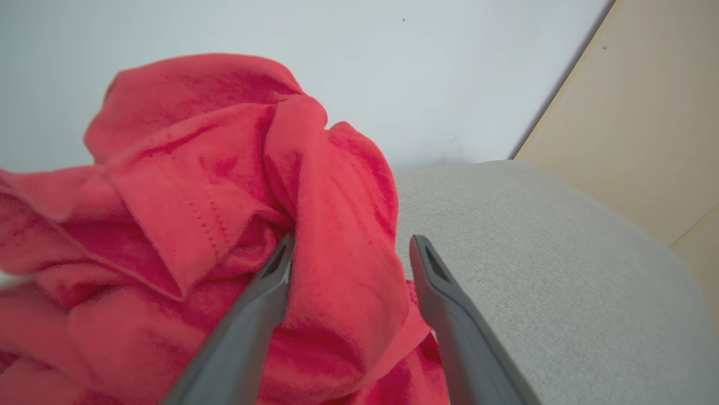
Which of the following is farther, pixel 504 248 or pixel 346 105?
pixel 346 105

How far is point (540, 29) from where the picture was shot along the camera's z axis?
543 mm

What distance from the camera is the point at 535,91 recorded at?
681mm

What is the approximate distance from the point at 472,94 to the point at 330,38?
1.178 feet

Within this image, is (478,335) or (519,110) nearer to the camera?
(478,335)

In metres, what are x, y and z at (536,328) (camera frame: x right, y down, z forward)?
(0.128, 0.075, 0.192)

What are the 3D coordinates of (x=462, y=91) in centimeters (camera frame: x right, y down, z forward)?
(21.3, -26.9, 55.4)

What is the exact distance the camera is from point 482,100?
604mm

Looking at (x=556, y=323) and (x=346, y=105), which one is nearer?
(x=556, y=323)

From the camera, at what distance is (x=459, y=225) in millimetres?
283

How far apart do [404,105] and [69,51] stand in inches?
17.36

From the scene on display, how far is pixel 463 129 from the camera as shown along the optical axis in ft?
2.083

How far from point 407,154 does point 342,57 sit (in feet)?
0.849

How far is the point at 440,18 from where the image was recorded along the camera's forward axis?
420mm

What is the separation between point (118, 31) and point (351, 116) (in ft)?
0.966

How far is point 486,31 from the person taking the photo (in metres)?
0.486

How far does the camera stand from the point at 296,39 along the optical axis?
327 millimetres

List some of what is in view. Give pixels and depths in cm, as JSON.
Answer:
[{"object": "seat", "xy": [533, 253], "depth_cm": 27.3}]
